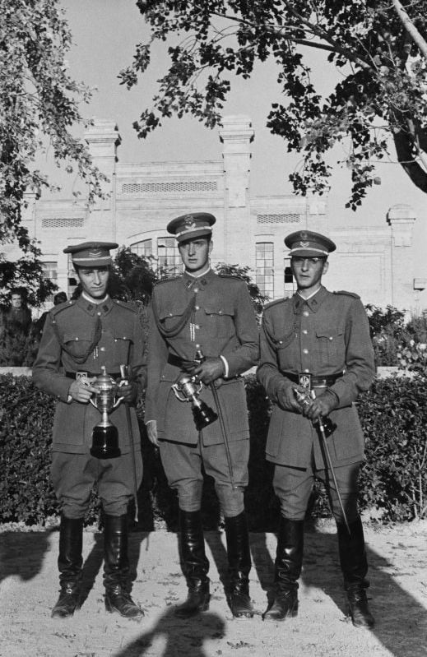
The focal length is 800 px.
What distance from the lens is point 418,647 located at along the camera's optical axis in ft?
13.5

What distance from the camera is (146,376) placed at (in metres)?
4.96

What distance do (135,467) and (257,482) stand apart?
2.31 m

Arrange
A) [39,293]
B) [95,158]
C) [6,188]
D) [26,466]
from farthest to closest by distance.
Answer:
[95,158] > [39,293] > [6,188] > [26,466]

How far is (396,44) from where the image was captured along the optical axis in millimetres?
10500

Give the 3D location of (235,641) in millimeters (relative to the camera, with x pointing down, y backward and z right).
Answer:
(1633, -4176, 116)

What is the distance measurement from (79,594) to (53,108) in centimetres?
878

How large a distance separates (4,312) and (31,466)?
8.98 metres

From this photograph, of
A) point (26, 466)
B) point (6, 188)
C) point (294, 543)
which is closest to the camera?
point (294, 543)

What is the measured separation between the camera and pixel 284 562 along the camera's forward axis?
4.51 meters

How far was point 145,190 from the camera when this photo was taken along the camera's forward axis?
3366 centimetres

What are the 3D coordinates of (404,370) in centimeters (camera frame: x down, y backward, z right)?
(39, -751, 179)

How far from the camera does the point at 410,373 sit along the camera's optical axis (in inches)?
349

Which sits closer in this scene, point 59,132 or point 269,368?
point 269,368

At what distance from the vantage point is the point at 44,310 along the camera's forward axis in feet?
103

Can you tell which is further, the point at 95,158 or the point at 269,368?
the point at 95,158

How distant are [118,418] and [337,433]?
1295 mm

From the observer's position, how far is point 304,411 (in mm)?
4441

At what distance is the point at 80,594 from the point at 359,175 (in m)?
6.61

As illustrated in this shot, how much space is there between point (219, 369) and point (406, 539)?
2887 millimetres

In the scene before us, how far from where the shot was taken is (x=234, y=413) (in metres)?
4.74

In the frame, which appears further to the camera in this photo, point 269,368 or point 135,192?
point 135,192

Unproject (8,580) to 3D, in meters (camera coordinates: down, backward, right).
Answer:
(1.66, -5.29, -1.35)
